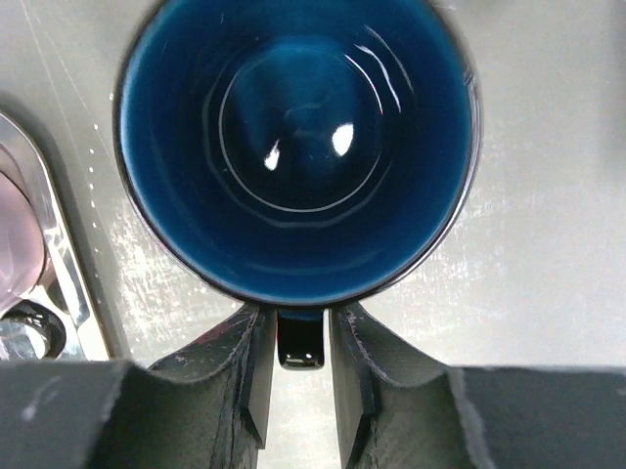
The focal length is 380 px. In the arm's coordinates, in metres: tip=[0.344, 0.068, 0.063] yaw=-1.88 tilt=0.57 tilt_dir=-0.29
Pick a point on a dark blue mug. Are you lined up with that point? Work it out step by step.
Dark blue mug: pixel (293, 147)
Going straight down, the gripper lands at: (303, 289)
Offset right in the picture ≈ -0.004 m
Offset up in the picture ≈ 0.053 m
Picture right, in the arm's axes = (cos(yaw), sin(yaw)) = (cos(-1.88), sin(-1.88)) = (-0.304, -0.953)
Picture up, in the arm's axes = (-sin(yaw), cos(yaw)) = (0.953, -0.304)
Move = offset right × picture right + offset up × picture up = -0.004 × (-0.304, -0.953) + 0.053 × (0.953, -0.304) = (0.052, -0.012) m
Target = tip + move = (0.344, 0.068) + (0.052, -0.012) = (0.396, 0.056) m
Length of the move = √(0.052² + (-0.012)²) = 0.053 m
Lined up (within 0.02 m)? 0.053 ≥ 0.02, so no
